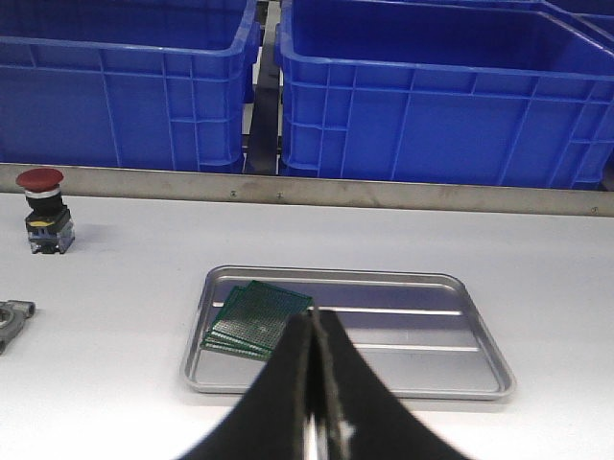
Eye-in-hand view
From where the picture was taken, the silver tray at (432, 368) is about 35.5 cm away.
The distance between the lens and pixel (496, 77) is 51.1 cm.
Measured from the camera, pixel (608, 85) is 51.7 cm away.
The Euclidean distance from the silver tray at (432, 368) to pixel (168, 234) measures 30.1 cm.
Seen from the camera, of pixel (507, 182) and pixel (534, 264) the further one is pixel (507, 182).
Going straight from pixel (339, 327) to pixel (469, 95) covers 48.3 cm.
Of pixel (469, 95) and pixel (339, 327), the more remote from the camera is pixel (469, 95).
